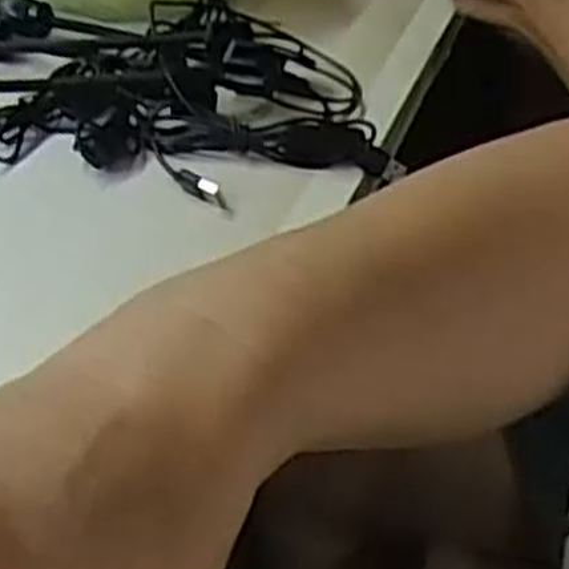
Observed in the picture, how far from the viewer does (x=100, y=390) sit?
19.1 centimetres

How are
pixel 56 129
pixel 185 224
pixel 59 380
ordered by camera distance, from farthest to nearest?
pixel 56 129 → pixel 185 224 → pixel 59 380

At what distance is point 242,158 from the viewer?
55.4 centimetres

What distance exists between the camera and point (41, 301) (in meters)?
0.460

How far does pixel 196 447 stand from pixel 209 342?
2.8 cm

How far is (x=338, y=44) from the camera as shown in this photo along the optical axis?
32.64 inches

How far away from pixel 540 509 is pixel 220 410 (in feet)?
1.601

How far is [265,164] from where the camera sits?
55.2 centimetres

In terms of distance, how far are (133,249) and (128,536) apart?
1.103 feet

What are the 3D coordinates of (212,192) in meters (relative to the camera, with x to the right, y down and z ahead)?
(-0.036, -0.045, 0.508)

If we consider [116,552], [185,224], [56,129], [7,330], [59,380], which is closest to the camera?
[116,552]

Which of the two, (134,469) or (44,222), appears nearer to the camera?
(134,469)

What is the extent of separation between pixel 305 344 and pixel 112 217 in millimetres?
307

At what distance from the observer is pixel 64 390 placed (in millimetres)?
193

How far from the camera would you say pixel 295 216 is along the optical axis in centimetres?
52.6

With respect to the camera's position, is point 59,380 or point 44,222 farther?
point 44,222

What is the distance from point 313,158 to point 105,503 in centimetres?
40.1

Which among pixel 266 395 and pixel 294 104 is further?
pixel 294 104

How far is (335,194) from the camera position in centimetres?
54.0

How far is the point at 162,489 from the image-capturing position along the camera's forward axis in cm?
18.0

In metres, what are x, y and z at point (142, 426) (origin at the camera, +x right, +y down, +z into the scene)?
(-0.025, 0.025, 0.184)

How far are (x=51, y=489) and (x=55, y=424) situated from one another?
0.060 ft

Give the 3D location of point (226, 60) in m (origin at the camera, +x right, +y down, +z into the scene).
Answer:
(-0.033, -0.127, 0.588)
